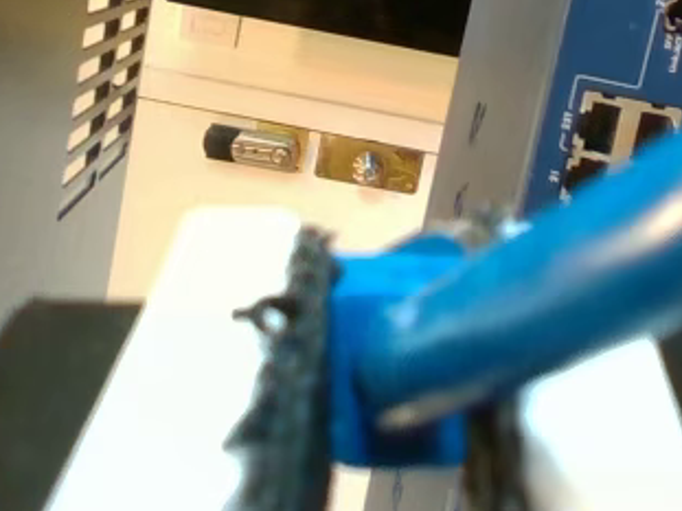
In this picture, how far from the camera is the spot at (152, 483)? 7.6cm
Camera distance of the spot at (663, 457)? 7.7cm
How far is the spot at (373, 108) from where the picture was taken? 286.3cm
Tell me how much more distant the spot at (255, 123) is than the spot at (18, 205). 240.9cm
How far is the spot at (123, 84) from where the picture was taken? 64.3cm
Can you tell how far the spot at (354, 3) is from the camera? 274.8cm
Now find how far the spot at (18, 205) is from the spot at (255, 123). 242.4cm
